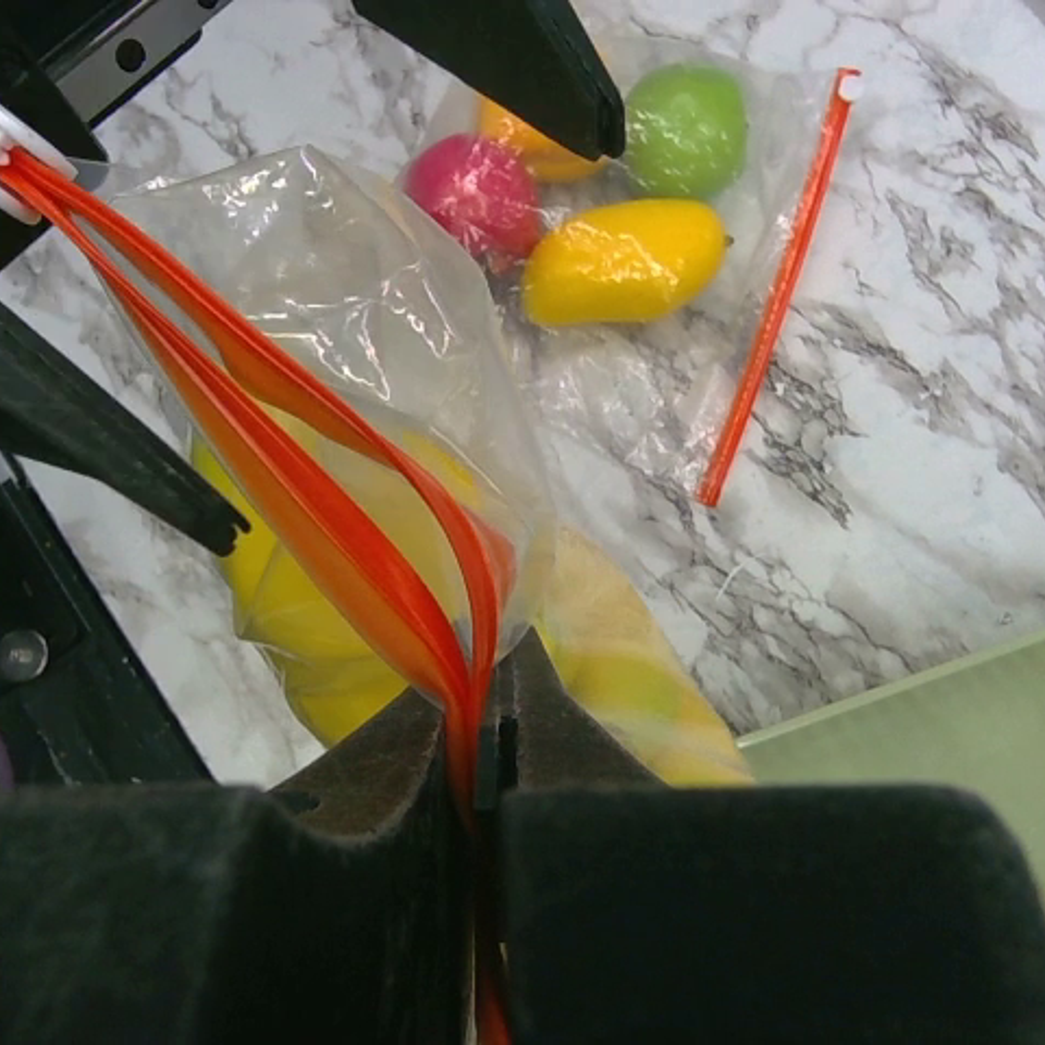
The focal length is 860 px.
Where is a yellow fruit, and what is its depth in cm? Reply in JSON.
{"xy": [623, 257], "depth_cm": 47.2}
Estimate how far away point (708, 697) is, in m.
0.48
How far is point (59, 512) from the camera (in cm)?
50.7
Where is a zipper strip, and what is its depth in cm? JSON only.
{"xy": [312, 493], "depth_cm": 9.6}
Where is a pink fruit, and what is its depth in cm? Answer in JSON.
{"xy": [475, 192], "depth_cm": 46.0}
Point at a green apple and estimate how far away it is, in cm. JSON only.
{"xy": [682, 125], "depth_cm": 47.1}
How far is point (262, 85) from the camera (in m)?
0.56
